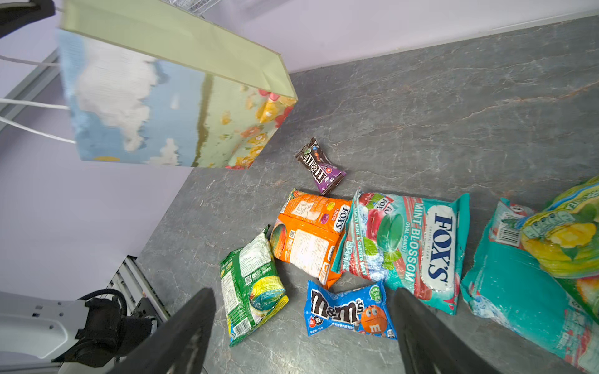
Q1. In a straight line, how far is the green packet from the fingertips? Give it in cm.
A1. 28

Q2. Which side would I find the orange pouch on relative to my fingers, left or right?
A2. right

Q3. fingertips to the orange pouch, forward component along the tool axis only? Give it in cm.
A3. 21

